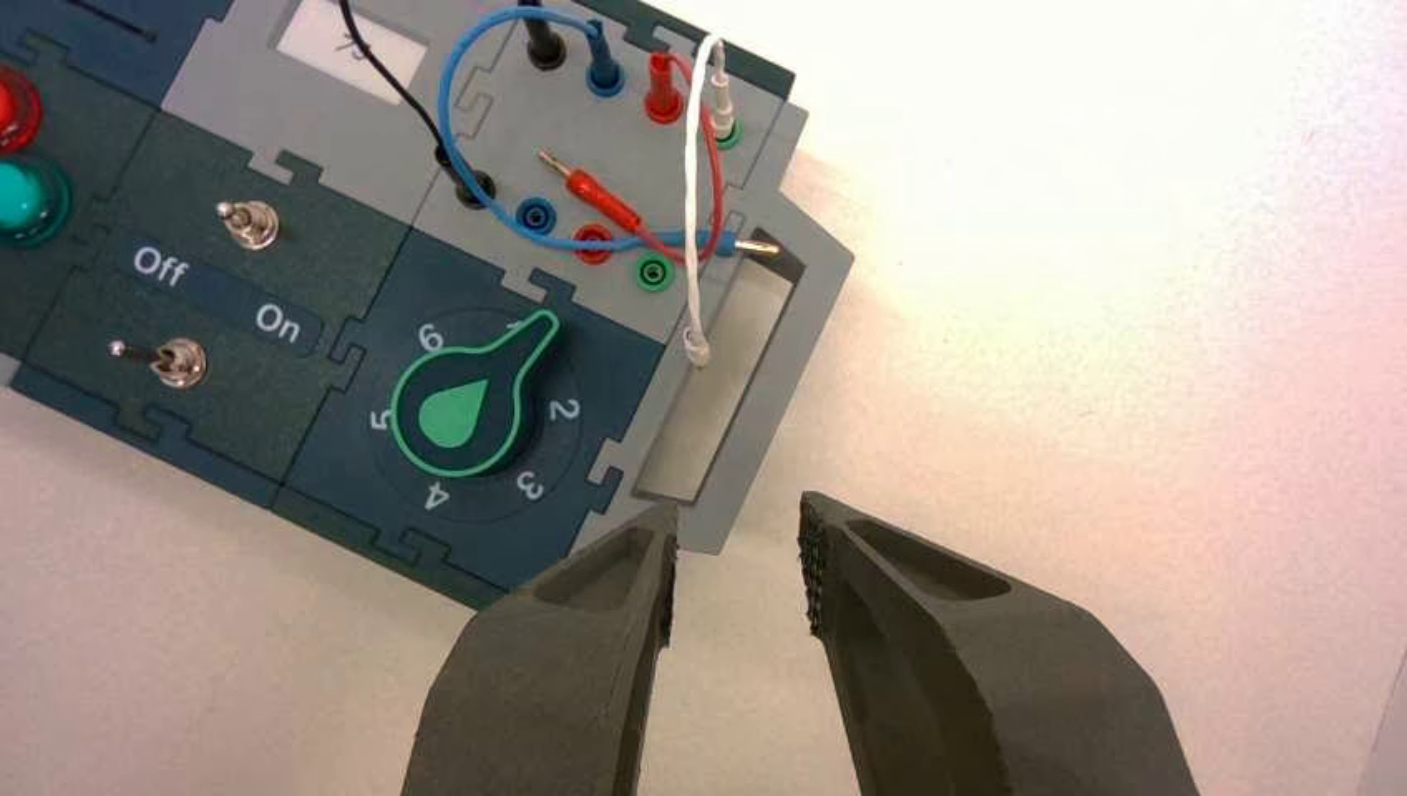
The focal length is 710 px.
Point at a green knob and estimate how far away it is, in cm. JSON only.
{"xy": [462, 407], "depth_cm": 22.2}
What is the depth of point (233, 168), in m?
0.24
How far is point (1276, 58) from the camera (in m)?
0.34
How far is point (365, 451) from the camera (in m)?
0.24
